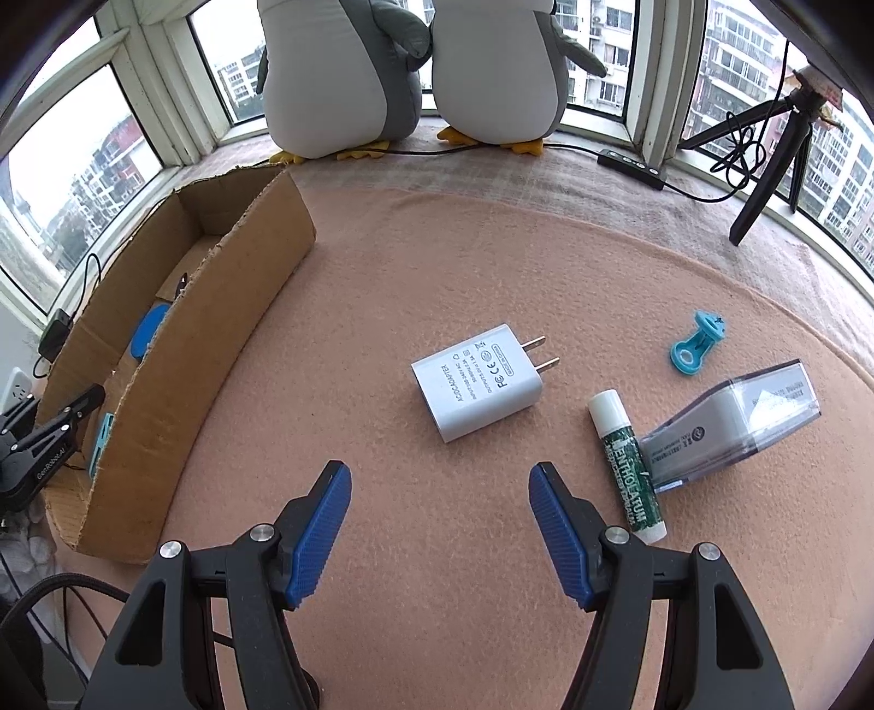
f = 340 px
If this photo were printed across a two-page spread, which page would the lip balm tube be on, right or left? right
If the arm reached for the image centre instead of the lip balm tube, which way would it be off from the lip balm tube, left or right? left
